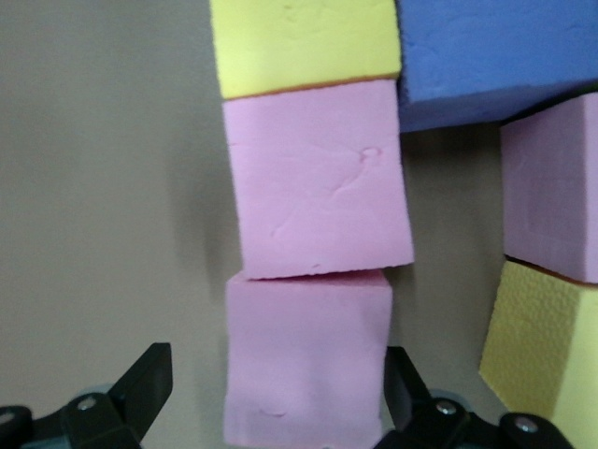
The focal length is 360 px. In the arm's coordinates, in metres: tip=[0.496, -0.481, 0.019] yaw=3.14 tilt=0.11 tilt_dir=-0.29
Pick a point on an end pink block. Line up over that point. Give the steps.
End pink block: pixel (306, 355)
Going straight down, the gripper lands at: (279, 365)
Error right in the picture: about 0.016 m
Error up in the picture: about 0.019 m
Picture right, in the arm's axes = (cos(yaw), sin(yaw)) = (cos(3.14), sin(3.14)) = (-1.000, 0.002)
Picture up, in the arm's axes = (-sin(yaw), cos(yaw)) = (-0.002, -1.000)
Move = error right * picture right + error up * picture up = 0.016 * (-1.000, 0.002) + 0.019 * (-0.002, -1.000) = (-0.016, -0.019) m
New position = tip + move = (0.496, -0.481) + (-0.016, -0.019) = (0.480, -0.500) m
Length of the move = sqrt((-0.016)^2 + (-0.019)^2) = 0.025 m
Already lined up (within 0.02 m)? 0.025 >= 0.02, so no
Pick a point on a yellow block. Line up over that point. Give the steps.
Yellow block: pixel (303, 42)
Going straight down, the gripper lands at: (279, 365)
Error right in the picture: about 0.018 m
Error up in the picture: about 0.125 m
Picture right, in the arm's axes = (cos(yaw), sin(yaw)) = (cos(3.14), sin(3.14)) = (-1.000, 0.002)
Picture up, in the arm's axes = (-sin(yaw), cos(yaw)) = (-0.002, -1.000)
Move = error right * picture right + error up * picture up = 0.018 * (-1.000, 0.002) + 0.125 * (-0.002, -1.000) = (-0.018, -0.125) m
New position = tip + move = (0.496, -0.481) + (-0.018, -0.125) = (0.478, -0.606) m
Length of the move = sqrt((-0.018)^2 + (-0.125)^2) = 0.126 m
Already lined up (within 0.02 m)? 0.126 >= 0.02, so no
